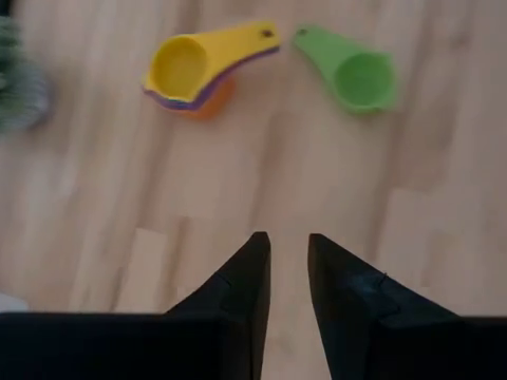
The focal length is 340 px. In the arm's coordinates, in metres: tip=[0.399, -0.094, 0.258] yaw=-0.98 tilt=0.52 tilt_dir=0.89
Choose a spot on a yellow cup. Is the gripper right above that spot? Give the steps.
Yellow cup: pixel (188, 64)
Where the gripper would land: (316, 247)
Offset right in the picture ≈ -0.126 m
Offset up in the picture ≈ 0.191 m
Picture right, in the arm's axes = (cos(yaw), sin(yaw)) = (cos(-0.98), sin(-0.98)) = (0.557, -0.830)
Picture up, in the arm's axes = (-sin(yaw), cos(yaw)) = (0.830, 0.557)
Move = offset right × picture right + offset up × picture up = -0.126 × (0.557, -0.830) + 0.191 × (0.830, 0.557) = (0.088, 0.211) m
Target = tip + move = (0.399, -0.094) + (0.088, 0.211) = (0.487, 0.117) m
Length of the move = √(0.088² + 0.211²) = 0.229 m
Lined up (within 0.02 m)? 0.229 ≥ 0.02, so no
